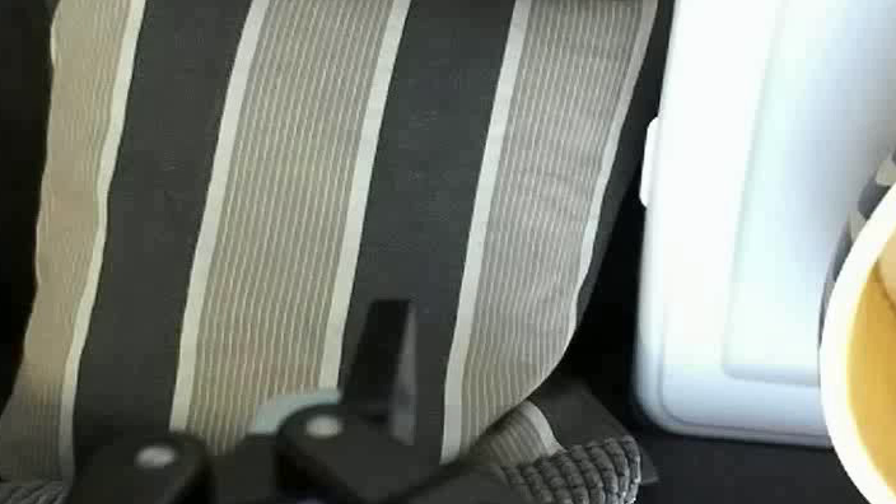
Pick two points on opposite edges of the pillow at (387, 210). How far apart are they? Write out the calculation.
Actual size ≈ 37.4 cm
Edge pixels: (41, 194), (609, 221)
Size in the image = √((609 - 41)² + (221 - 194)²) = 569 px
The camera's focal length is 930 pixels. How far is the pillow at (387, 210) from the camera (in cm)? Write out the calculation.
Depth = focal length · actual size / size in the image = 930 · 37.4 / 569 = 61.1 cm
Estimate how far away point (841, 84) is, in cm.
59.7
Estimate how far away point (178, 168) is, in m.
0.587
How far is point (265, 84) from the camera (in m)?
0.595
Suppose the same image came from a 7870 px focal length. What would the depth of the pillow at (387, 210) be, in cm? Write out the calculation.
Depth = focal length · actual size / size in the image = 7870 · 37.4 / 569 = 517.3 cm
